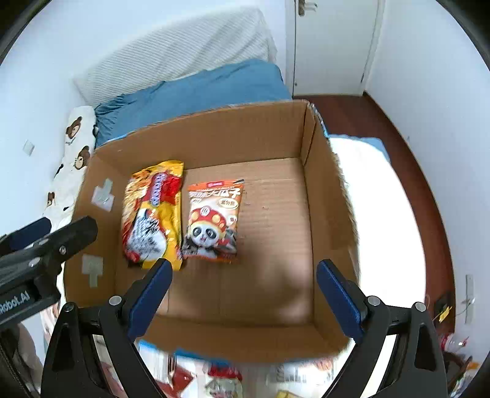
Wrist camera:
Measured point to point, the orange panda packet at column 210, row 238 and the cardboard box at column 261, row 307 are 10.8 centimeters apart.
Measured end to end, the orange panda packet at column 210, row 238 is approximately 10.5 centimeters.
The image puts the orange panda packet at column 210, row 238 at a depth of 23.1 centimeters.
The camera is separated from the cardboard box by 21.1 centimeters.
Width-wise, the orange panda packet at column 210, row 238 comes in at 6.2 centimeters.
